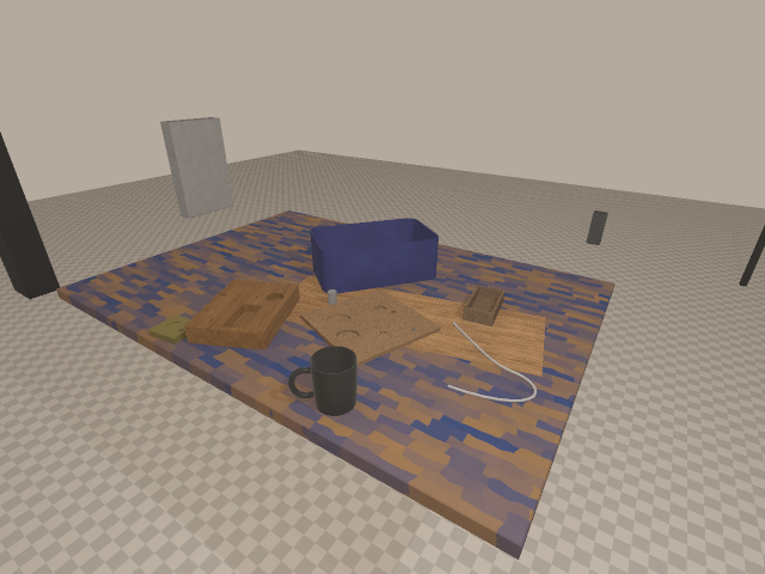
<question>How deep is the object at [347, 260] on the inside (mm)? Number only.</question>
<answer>107</answer>
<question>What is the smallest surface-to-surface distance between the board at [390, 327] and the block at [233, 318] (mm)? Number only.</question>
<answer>30</answer>
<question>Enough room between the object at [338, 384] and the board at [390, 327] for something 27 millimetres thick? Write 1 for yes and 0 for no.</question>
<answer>1</answer>
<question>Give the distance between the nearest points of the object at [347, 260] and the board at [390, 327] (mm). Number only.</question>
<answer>24</answer>
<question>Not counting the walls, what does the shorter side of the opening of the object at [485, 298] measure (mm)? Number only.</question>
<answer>55</answer>
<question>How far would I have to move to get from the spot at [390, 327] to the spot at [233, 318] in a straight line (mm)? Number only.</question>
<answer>325</answer>
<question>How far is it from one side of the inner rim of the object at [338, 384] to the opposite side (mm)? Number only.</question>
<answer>71</answer>
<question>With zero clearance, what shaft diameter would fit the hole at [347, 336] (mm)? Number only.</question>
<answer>48</answer>
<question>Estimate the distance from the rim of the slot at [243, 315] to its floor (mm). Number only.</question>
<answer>19</answer>
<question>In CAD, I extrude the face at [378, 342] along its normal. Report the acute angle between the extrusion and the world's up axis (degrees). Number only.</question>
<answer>0</answer>
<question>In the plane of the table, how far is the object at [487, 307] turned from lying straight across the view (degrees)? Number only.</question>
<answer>65</answer>
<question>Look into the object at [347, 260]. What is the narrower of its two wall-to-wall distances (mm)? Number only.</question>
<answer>177</answer>
